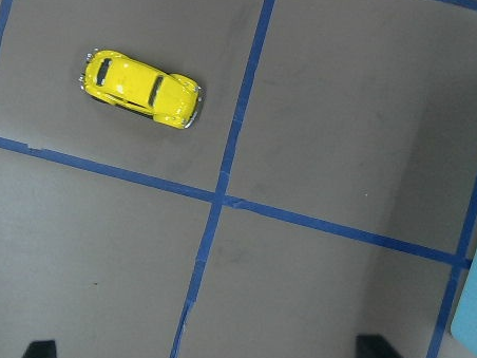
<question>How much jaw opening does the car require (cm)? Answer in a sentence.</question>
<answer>The car is approximately 4.5 cm in width.</answer>
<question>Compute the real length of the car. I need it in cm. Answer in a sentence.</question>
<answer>Physically, the car is about 11.4 cm in length.</answer>
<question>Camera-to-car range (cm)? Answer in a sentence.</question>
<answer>In this image, the depth of the car is roughly 45.1 cm.</answer>
